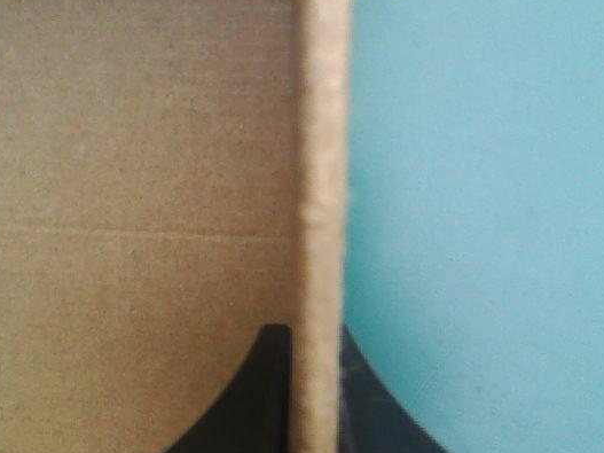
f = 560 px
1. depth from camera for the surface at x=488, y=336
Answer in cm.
The depth is 27.5 cm.
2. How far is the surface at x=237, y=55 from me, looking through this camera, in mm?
That's 163 mm.
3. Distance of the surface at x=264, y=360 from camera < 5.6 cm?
No.
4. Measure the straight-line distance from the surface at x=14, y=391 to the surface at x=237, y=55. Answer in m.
About 0.128 m apart.
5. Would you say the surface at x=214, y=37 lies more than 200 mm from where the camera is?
No.
